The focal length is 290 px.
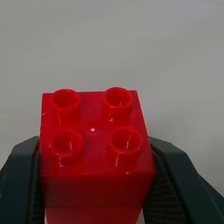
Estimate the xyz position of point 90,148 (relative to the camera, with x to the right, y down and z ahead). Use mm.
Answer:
(-6, 10, 78)

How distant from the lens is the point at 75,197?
3.14 inches

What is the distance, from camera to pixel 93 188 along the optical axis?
0.255 ft

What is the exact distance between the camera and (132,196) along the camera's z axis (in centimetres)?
8.3

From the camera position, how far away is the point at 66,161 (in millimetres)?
73

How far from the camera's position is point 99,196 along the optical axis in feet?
0.265

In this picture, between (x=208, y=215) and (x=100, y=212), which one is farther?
(x=100, y=212)

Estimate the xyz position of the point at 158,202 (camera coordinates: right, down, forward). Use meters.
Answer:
(0.011, 0.022, 0.076)

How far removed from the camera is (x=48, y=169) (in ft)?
0.241

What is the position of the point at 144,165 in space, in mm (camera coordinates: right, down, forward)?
(8, 14, 77)

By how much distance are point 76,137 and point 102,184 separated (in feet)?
0.045

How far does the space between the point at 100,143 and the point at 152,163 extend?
0.047 ft

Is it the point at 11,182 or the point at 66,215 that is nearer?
the point at 11,182

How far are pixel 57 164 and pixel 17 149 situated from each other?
0.012 meters

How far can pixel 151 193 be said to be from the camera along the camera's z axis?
8.0 centimetres

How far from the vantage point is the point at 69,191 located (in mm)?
77

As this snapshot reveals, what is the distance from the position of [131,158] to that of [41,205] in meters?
0.025

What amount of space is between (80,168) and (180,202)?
0.079 ft

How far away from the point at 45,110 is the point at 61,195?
25 mm

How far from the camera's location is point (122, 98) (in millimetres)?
87
